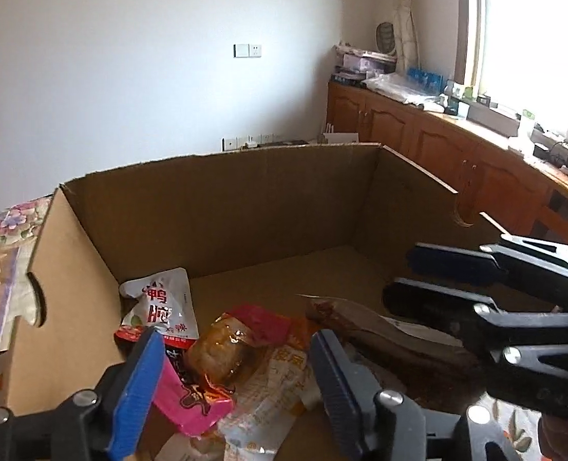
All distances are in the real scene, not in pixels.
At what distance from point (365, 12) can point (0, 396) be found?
2534 millimetres

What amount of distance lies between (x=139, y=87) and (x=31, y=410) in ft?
5.939

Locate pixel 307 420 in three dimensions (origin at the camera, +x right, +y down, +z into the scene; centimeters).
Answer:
(2.1, 13.1, 19.2)

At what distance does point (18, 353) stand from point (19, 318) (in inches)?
0.74

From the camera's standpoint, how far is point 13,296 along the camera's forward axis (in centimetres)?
50.0

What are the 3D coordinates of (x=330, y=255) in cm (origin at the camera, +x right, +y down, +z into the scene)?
(5.3, 2.8, 34.9)

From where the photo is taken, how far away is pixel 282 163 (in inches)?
10.84

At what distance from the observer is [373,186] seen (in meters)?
0.327

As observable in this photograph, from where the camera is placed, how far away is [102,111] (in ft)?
4.788

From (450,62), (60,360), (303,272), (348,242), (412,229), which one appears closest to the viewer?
(60,360)

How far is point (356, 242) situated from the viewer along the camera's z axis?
1.193 feet

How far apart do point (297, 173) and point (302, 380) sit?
0.178 metres

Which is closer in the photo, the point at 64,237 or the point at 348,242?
the point at 64,237

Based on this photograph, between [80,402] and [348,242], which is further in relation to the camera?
[348,242]

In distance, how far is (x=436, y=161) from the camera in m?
1.428

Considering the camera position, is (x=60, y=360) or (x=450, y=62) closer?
(x=60, y=360)

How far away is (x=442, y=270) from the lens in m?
0.159

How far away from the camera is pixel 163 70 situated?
151.2 centimetres

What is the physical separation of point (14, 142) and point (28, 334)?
189.0cm

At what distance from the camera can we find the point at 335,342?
0.344ft

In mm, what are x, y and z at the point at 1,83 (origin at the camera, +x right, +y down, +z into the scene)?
(-1455, -853, 1040)

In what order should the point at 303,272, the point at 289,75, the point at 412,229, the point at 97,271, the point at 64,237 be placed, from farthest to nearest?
the point at 289,75, the point at 303,272, the point at 412,229, the point at 97,271, the point at 64,237

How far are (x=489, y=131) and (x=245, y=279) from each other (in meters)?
1.613
